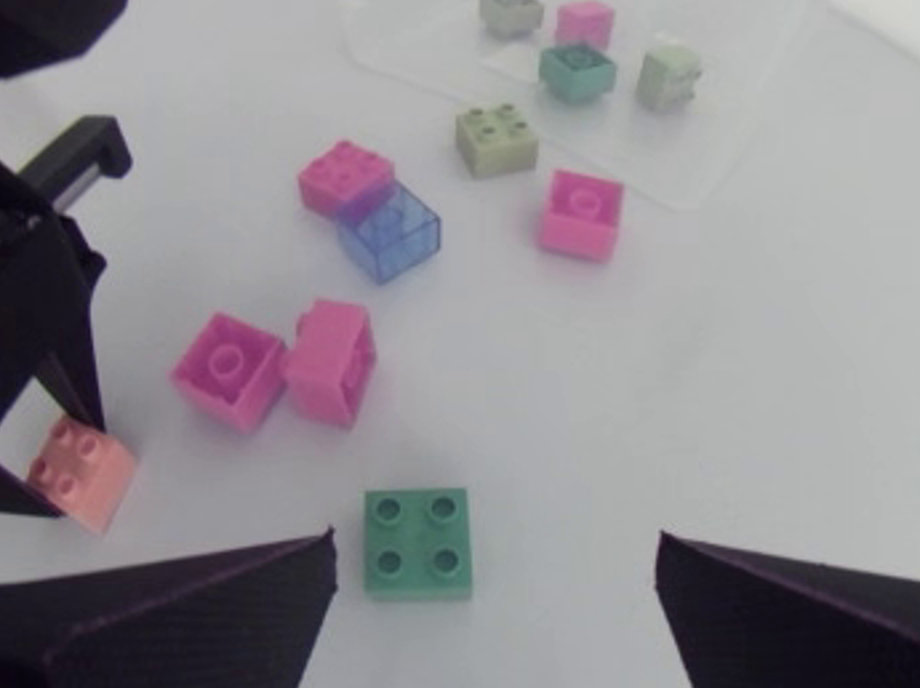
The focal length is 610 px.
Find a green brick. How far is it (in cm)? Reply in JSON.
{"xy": [417, 537], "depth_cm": 17.4}
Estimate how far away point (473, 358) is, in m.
0.23
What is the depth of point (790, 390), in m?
0.23
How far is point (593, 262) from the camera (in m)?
0.26
